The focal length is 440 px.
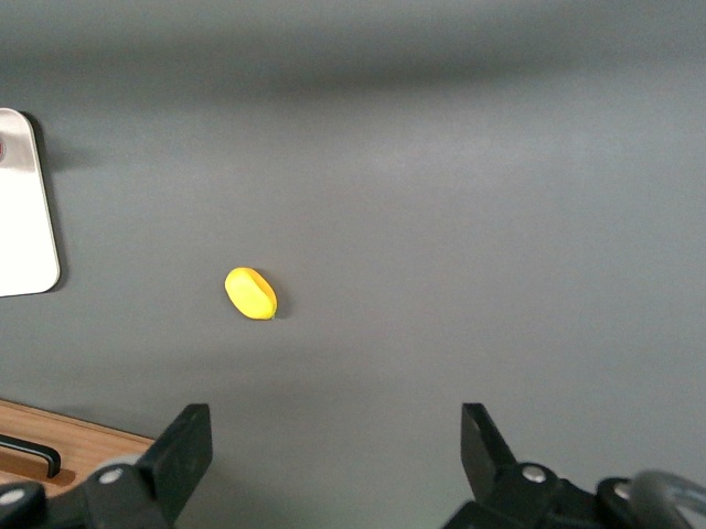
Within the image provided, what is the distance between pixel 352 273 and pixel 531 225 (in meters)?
0.25

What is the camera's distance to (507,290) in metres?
0.60

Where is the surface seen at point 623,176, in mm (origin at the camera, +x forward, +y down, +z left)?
(572, -110, -342)

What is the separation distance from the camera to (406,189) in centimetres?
58.5

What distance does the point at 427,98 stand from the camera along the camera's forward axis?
56.6 cm

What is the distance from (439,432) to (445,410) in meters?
0.04

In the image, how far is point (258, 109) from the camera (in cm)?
57.4

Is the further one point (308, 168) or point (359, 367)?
point (359, 367)

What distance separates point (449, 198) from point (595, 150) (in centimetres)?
19.4

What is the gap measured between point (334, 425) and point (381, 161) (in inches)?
15.21

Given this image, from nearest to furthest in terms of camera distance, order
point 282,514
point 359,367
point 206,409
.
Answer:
point 206,409 → point 359,367 → point 282,514

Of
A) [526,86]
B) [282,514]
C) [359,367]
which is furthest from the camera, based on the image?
[282,514]

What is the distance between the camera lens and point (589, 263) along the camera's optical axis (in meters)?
0.59

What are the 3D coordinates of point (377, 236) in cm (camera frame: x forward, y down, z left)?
(59.6, -3.4, -2.4)

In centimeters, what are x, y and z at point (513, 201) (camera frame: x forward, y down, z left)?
(58.2, -8.0, -20.4)

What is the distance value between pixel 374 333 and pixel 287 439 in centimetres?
20.9

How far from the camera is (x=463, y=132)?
22.49 inches

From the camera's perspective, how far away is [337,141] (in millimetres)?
578

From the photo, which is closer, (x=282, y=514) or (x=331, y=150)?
(x=331, y=150)

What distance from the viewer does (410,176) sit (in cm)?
58.2

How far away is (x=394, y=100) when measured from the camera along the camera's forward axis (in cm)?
56.8

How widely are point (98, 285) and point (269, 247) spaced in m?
0.25

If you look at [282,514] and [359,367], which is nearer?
[359,367]
